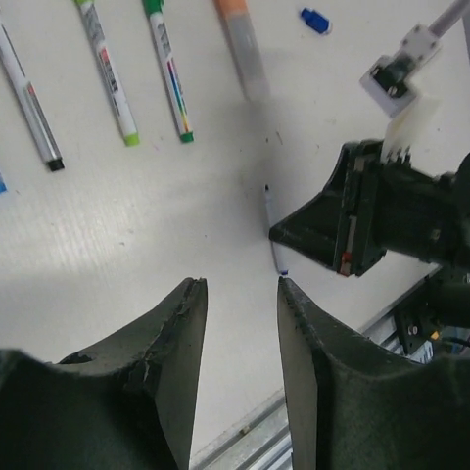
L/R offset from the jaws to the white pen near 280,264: right: 0.037 metres
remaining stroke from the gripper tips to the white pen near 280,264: 0.139 metres
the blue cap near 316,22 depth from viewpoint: 0.403 metres
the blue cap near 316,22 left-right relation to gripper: right
